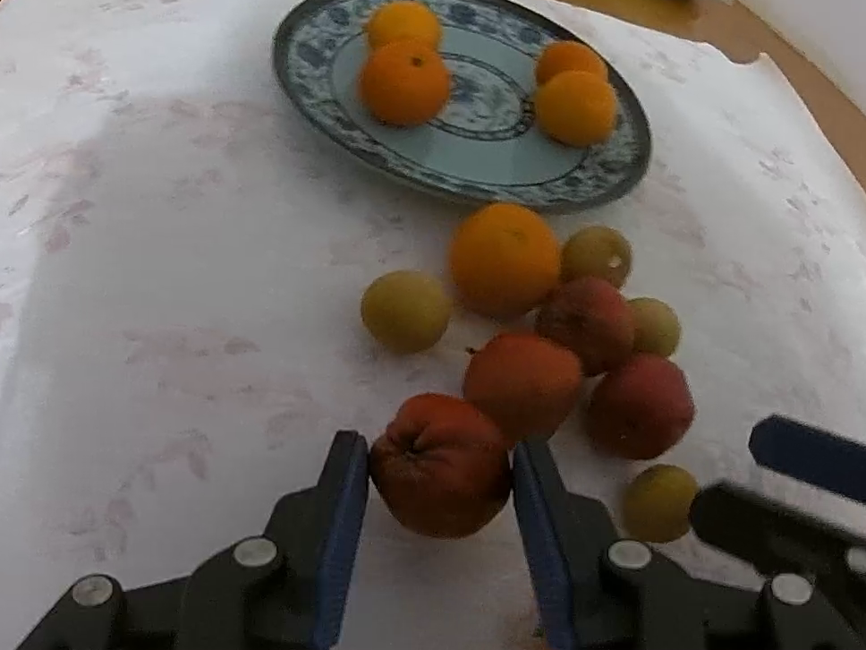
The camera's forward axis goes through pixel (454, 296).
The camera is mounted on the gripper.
How many meters is the red apple from the camera along each axis? The axes are x right, y down, z forward; give signed x, y, z.
Answer: (0.001, 0.032, 0.109)
